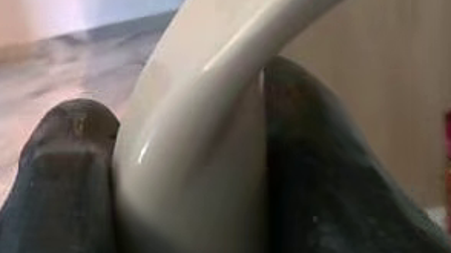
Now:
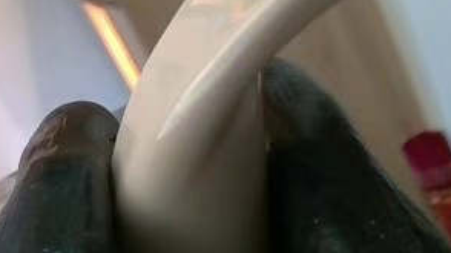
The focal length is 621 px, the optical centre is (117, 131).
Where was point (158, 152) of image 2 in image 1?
moved
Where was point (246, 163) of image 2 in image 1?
on the gripper
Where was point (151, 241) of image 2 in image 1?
on the gripper
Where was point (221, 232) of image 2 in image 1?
on the gripper
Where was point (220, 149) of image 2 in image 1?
on the gripper
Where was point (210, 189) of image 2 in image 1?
on the gripper
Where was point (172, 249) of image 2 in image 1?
on the gripper
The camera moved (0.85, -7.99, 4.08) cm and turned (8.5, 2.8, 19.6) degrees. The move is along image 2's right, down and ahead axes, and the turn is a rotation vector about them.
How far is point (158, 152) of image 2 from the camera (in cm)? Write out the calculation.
Match in image 1: it moved, so can't triangulate
Estimated depth ≈ 6.6 cm
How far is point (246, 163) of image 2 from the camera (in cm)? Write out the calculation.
Match in image 1: it moves with the camera, so can't triangulate
Estimated depth ≈ 6.7 cm
